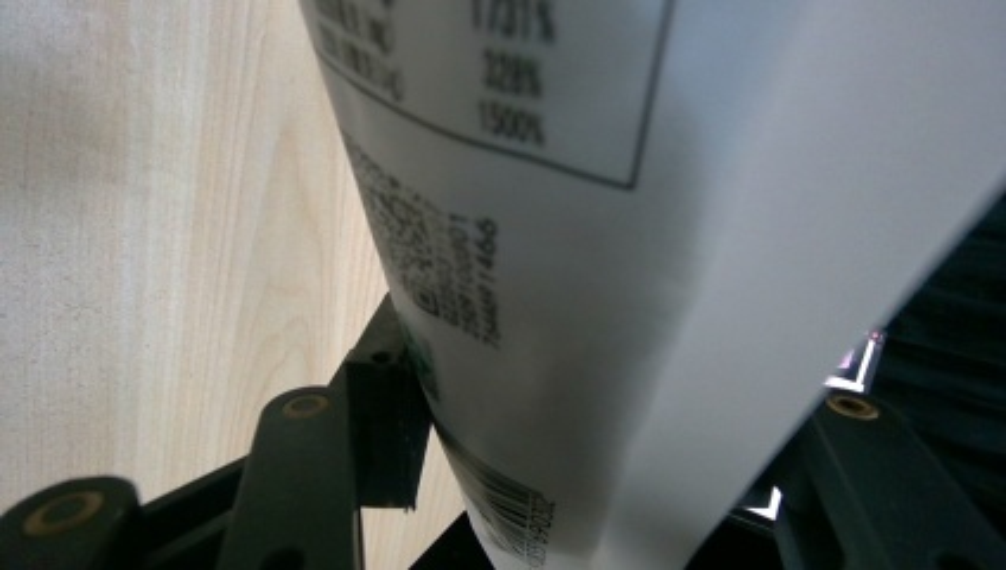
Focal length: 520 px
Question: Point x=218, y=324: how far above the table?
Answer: 0.0 centimetres.

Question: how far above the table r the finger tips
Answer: 11.7 centimetres.

